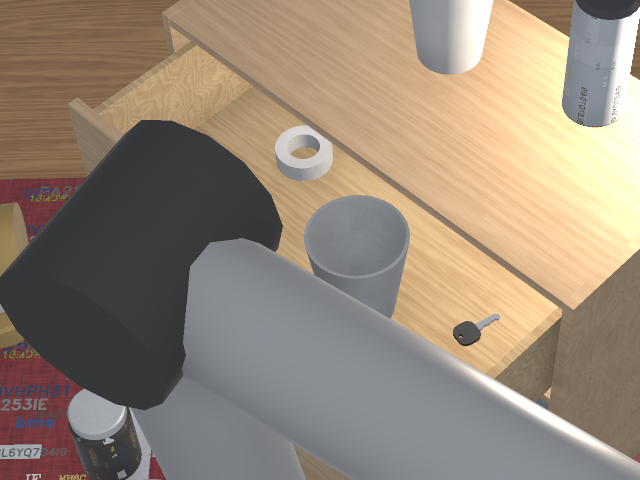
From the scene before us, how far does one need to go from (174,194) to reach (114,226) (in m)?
0.035

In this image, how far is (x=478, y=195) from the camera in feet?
3.954

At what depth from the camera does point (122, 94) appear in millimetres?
1347

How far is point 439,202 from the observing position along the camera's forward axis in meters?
1.203

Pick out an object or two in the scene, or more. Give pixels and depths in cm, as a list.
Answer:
- key [472, 330]: 128.7 cm

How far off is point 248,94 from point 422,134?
288mm

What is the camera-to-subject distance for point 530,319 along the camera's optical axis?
1.295 meters

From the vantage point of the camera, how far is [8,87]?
310.6 centimetres

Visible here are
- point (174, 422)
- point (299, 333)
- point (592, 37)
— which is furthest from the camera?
point (592, 37)

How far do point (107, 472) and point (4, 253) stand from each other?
262 millimetres

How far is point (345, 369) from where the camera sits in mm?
709

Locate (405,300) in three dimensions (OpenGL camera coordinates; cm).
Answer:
(7.7, -5.5, -131.4)

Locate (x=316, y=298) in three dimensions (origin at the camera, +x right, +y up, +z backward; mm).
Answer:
(-2, -29, -729)

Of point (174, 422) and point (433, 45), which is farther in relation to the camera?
point (433, 45)

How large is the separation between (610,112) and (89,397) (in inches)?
24.12

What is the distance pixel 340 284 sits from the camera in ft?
4.006

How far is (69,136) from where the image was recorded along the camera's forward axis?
3010mm
